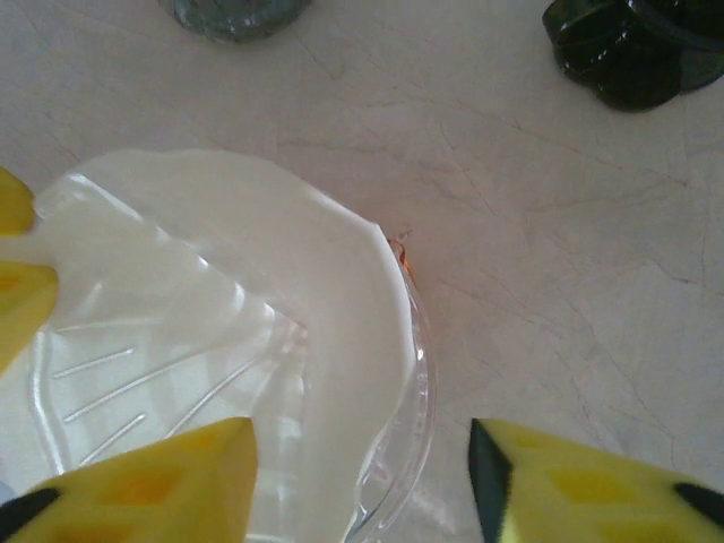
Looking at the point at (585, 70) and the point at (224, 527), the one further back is the point at (585, 70).
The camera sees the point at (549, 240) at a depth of 25.6 cm.
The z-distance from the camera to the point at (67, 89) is 28.7 cm.
